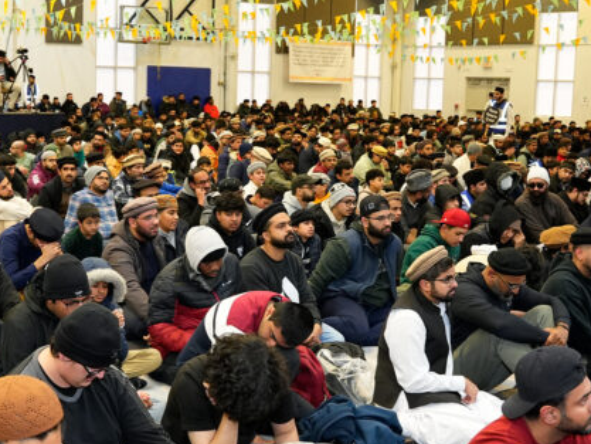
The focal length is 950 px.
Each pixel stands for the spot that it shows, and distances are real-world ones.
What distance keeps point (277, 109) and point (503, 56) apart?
7.99 m

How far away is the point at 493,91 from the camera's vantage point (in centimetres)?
2525

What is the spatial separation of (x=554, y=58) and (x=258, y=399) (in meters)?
24.1

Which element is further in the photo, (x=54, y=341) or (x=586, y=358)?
(x=586, y=358)

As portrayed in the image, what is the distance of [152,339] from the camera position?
18.3ft

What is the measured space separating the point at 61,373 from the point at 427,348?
7.69 ft

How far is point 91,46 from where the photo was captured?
23.4 metres

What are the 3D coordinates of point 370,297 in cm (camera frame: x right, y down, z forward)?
(51, 53, 676)

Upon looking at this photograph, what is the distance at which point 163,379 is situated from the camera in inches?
220

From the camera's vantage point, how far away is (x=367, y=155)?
11.9 m

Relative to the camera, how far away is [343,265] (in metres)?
6.60

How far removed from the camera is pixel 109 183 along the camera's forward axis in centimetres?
823

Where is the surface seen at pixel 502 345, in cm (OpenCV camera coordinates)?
(112, 68, 537)

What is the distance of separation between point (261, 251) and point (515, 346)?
1589 mm

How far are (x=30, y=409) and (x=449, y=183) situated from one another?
281 inches

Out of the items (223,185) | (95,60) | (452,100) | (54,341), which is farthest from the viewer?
(452,100)

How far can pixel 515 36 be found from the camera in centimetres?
2663

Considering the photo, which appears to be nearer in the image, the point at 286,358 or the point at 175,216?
the point at 286,358

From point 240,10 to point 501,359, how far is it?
834 inches

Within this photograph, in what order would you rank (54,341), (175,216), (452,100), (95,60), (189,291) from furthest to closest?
(452,100)
(95,60)
(175,216)
(189,291)
(54,341)

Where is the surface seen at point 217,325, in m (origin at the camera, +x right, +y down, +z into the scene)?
(-0.35, 0.46, 4.26)

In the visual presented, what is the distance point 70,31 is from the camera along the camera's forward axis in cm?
2280
